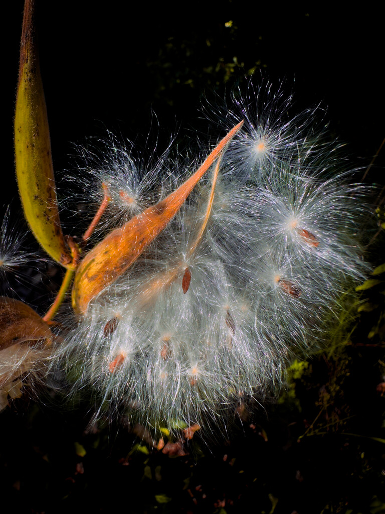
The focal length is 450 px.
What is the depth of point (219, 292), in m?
0.180
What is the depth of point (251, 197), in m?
0.184
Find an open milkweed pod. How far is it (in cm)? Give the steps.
Position in the image: (134, 238)
Edges: (72, 303), (241, 121)
Apparent size = √((241 − 72)² + (303 − 121)²) = 248 px
Actual size ≈ 8.7 cm
Depth = focal length × actual size / apparent size = 450 × 8.7 / 248 = 15.8 cm
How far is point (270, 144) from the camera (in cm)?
18.8
